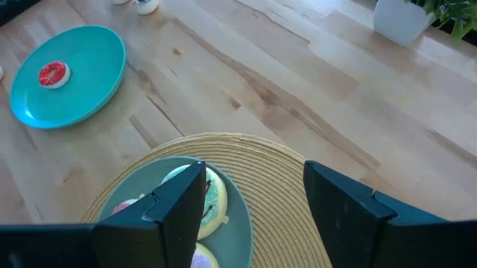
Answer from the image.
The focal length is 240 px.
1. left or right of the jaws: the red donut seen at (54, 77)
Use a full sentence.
The side of the gripper that the red donut seen at (54, 77) is on is the left.
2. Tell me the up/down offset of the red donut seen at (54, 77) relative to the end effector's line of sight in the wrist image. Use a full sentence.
In the end effector frame, the vertical misalignment between the approach axis and the red donut seen at (54, 77) is 0.5 cm up.
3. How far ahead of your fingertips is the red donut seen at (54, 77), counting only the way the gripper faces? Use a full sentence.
The along-axis distance from the fingertips to the red donut seen at (54, 77) works out to 30.0 cm.
